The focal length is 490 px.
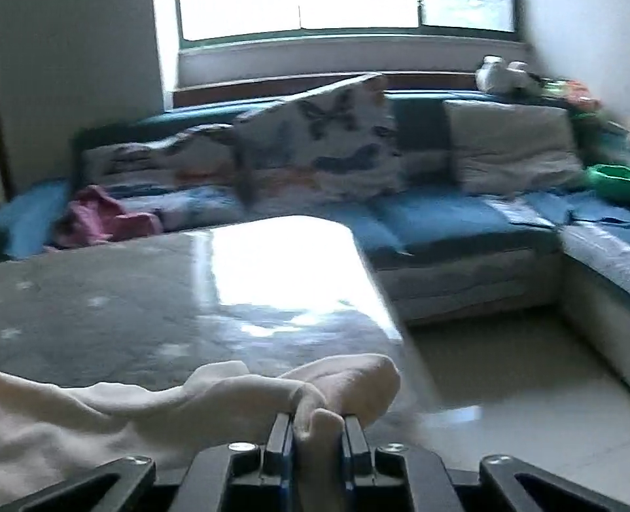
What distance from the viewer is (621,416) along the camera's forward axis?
1.12 m

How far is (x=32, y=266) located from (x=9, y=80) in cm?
176.4

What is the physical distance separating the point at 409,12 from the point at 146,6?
1.59 m

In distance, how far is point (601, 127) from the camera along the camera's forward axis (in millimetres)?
1982

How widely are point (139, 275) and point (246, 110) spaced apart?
1.57 meters

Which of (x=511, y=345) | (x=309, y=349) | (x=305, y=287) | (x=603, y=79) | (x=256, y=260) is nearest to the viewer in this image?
(x=309, y=349)

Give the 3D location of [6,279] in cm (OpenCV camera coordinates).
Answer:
(-40.8, 2.2, 55.0)

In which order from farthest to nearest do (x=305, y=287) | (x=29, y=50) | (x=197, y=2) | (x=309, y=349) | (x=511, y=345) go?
(x=197, y=2) > (x=29, y=50) > (x=511, y=345) > (x=305, y=287) > (x=309, y=349)

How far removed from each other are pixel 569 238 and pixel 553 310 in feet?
1.03

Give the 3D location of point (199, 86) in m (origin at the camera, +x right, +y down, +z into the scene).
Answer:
(-0.570, -0.850, 2.274)

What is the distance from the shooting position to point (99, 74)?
73.41 inches

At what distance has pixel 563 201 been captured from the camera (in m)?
1.65

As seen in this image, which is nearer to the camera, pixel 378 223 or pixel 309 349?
pixel 309 349

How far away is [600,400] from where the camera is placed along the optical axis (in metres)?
1.20

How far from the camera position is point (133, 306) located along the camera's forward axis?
0.45m

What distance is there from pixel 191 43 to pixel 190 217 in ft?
4.77

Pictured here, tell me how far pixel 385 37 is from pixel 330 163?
119.4 centimetres

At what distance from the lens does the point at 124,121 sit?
1957mm

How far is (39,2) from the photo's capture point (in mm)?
1679

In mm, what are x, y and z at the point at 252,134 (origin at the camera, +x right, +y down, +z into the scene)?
(-241, -477, 1853)

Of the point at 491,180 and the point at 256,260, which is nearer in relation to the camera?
the point at 256,260

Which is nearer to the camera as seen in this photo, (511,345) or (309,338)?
(309,338)

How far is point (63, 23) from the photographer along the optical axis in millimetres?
1743
